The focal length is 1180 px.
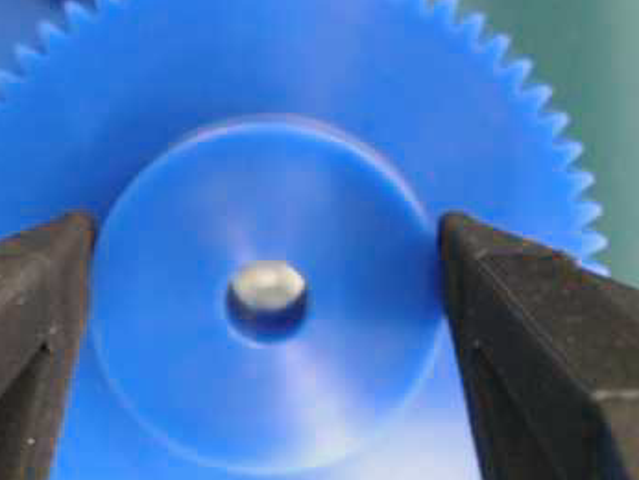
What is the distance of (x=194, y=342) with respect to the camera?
0.17 metres

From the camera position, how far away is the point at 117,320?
16.7cm

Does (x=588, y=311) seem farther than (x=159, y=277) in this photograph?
No

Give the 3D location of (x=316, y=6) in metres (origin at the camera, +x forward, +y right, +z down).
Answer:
(0.172, 0.000, -0.034)

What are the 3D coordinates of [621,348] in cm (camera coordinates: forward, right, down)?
(10.8, 2.8, 1.0)

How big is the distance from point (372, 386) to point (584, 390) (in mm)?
71

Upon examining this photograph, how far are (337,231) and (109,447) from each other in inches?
2.00

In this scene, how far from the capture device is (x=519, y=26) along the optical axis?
0.912ft

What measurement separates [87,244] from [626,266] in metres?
0.15

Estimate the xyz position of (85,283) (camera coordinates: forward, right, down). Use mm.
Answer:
(157, -31, 6)

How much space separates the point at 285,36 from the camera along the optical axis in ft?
0.57

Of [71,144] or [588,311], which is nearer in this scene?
[588,311]

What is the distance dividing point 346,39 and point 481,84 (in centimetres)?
2.1

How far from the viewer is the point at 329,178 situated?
6.41 inches

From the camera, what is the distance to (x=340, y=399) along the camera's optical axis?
0.556ft

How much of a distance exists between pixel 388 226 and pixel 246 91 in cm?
3.0

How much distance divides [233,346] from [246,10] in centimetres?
4.9

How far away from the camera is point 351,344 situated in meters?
0.17

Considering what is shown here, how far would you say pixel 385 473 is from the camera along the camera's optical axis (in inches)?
7.03

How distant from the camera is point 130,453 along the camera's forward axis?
182 millimetres
